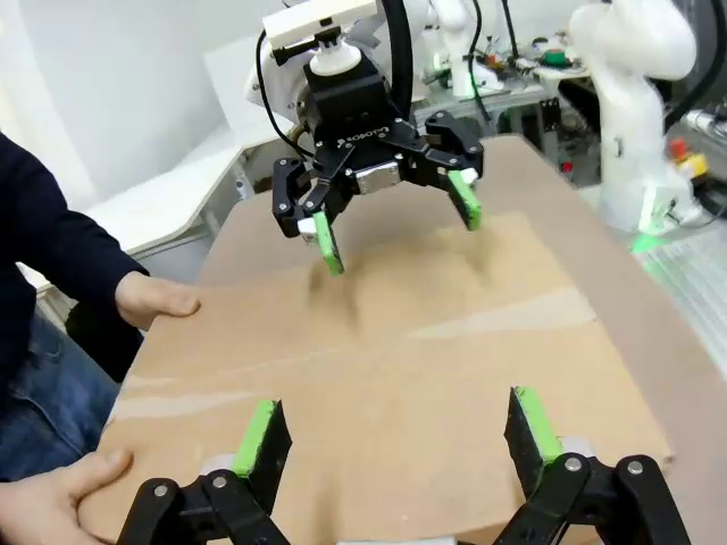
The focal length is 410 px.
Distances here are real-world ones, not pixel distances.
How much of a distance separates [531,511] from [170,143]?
94.20 inches

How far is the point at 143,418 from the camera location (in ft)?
0.835

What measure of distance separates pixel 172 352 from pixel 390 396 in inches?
7.49

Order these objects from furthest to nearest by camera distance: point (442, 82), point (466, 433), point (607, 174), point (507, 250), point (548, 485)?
point (442, 82), point (607, 174), point (507, 250), point (466, 433), point (548, 485)

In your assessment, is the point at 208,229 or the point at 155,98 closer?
the point at 208,229

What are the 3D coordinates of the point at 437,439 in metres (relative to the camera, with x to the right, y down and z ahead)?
(0.038, 0.081, 0.195)

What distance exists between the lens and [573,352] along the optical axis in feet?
0.681

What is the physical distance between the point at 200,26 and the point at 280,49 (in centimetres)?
272.4

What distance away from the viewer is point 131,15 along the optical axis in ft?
5.438

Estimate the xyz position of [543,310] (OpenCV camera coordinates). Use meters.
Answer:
(0.111, 0.020, 0.238)

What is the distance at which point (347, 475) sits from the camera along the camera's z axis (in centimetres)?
19.2

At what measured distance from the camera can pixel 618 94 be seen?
0.508 m

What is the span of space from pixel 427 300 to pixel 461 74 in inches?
60.19

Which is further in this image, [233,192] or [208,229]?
[233,192]

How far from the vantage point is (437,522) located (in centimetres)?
16.1

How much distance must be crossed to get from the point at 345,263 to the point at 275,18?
203 mm

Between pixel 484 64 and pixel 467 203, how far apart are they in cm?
180.5

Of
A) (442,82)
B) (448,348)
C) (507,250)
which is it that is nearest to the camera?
(448,348)

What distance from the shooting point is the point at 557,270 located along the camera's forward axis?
26.0 centimetres

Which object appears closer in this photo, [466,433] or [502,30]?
[466,433]

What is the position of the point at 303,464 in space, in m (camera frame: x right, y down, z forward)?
(-0.031, 0.099, 0.201)

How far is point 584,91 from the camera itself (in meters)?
1.585

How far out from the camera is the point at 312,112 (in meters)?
0.306
